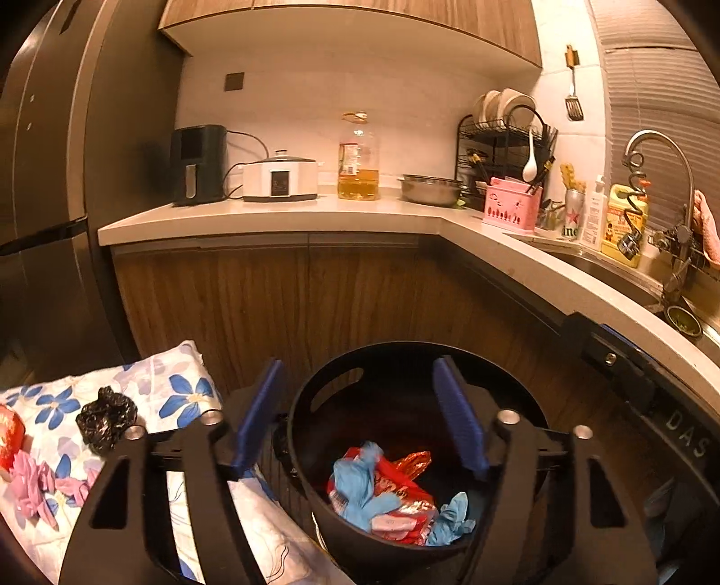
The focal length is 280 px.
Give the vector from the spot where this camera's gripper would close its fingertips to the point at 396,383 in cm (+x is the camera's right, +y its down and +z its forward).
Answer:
(4.7, 7.2, 19.0)

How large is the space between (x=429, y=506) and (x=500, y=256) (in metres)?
0.420

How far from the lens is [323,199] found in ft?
3.018

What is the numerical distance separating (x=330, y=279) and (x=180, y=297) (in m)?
0.438

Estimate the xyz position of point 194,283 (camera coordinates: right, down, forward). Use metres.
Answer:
(-0.446, -0.031, 0.667)

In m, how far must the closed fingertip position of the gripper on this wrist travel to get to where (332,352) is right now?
0.720

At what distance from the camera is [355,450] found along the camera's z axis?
329mm

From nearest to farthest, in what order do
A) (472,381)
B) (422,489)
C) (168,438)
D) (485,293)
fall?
(168,438), (472,381), (422,489), (485,293)

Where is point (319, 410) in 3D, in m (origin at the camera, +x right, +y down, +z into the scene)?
(-0.039, 0.118, 0.265)

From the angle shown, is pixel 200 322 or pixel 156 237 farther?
pixel 200 322

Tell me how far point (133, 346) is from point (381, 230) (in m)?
0.891

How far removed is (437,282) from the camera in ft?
2.493

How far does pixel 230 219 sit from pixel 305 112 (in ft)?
2.341

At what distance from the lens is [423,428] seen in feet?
1.120

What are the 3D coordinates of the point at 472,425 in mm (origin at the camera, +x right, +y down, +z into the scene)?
(37, 43, 78)

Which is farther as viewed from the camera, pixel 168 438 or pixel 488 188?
pixel 488 188

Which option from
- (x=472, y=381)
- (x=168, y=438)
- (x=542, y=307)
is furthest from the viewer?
(x=542, y=307)

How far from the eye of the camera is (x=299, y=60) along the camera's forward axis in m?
0.875

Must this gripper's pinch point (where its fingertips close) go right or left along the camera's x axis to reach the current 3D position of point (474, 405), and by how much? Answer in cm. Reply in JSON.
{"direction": "right", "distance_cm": 4.2}

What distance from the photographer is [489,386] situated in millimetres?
271

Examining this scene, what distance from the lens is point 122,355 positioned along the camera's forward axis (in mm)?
642

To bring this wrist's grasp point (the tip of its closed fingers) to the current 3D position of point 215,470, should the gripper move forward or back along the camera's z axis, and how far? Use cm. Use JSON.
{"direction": "back", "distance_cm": 7.4}

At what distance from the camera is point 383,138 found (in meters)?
1.094

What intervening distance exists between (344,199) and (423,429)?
2.634 ft

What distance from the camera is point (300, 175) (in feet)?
2.744

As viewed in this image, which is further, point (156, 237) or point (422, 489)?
point (156, 237)

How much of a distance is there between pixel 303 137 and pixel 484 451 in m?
1.233
